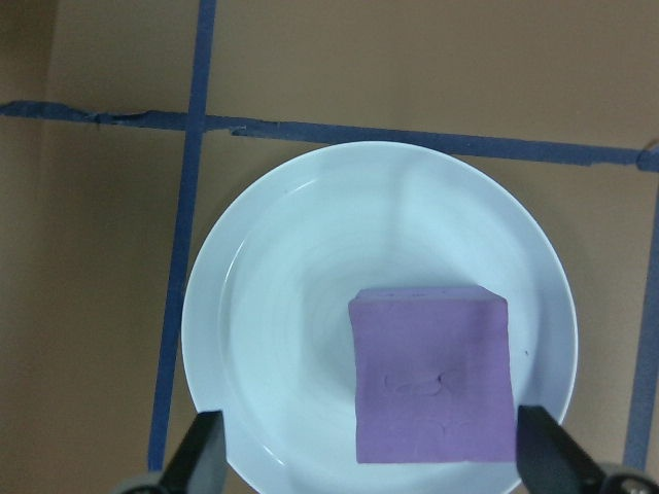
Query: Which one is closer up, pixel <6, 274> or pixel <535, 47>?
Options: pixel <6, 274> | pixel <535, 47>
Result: pixel <535, 47>
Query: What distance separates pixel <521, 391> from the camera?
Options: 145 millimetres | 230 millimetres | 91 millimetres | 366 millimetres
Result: 230 millimetres
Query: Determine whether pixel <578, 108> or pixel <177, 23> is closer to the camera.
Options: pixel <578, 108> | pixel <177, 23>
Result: pixel <578, 108>
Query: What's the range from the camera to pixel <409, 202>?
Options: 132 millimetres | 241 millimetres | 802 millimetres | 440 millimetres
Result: 241 millimetres
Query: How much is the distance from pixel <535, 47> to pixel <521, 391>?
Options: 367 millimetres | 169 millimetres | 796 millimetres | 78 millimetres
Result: 169 millimetres
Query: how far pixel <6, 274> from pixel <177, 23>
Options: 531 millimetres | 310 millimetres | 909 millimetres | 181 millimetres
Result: 181 millimetres
